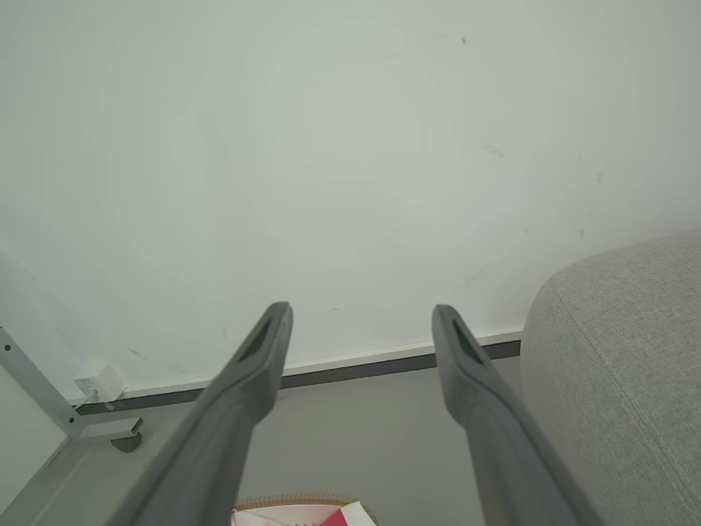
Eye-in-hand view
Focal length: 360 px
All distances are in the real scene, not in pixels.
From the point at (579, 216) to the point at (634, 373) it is 42.0cm.
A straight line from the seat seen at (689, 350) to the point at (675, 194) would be 46.7cm long.
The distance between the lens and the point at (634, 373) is 25.5cm.
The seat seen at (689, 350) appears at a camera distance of 24.0cm.
